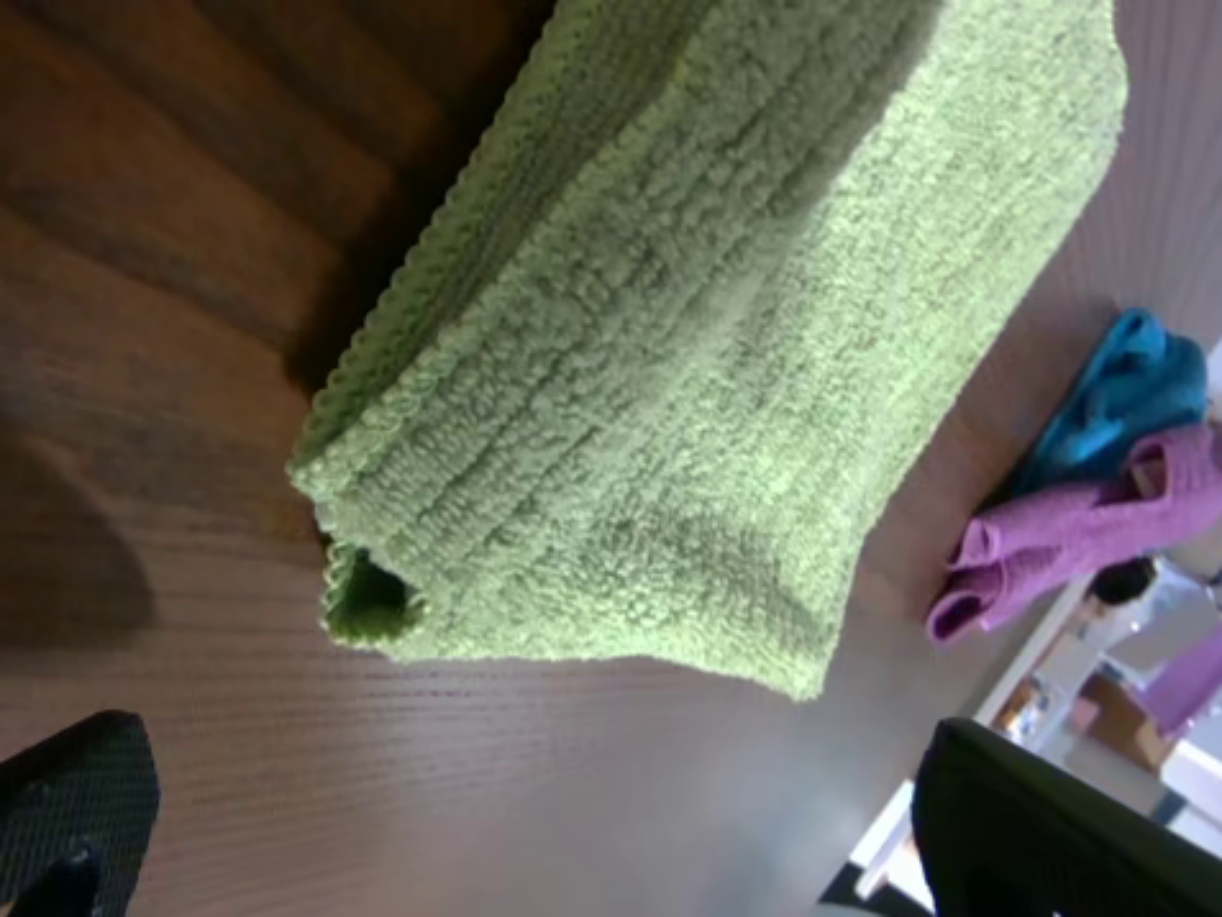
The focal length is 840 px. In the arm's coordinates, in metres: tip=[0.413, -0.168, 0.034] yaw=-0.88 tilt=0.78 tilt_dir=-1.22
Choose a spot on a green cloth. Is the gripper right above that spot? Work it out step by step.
Green cloth: pixel (744, 234)
Where the gripper would land: (403, 642)
Gap right in the picture ≈ 0.044 m
Gap up in the picture ≈ 0.047 m
Picture right, in the arm's axes = (cos(yaw), sin(yaw)) = (cos(-0.88), sin(-0.88)) = (0.637, -0.771)
Picture up, in the arm's axes = (-sin(yaw), cos(yaw)) = (0.771, 0.637)
Move = gap right × picture right + gap up × picture up = 0.044 × (0.637, -0.771) + 0.047 × (0.771, 0.637) = (0.064, -0.004) m
Target = tip + move = (0.413, -0.168) + (0.064, -0.004) = (0.477, -0.172) m
Length of the move = √(0.064² + (-0.004)²) = 0.064 m
Lined up (within 0.02 m)? 0.064 ≥ 0.02, so no
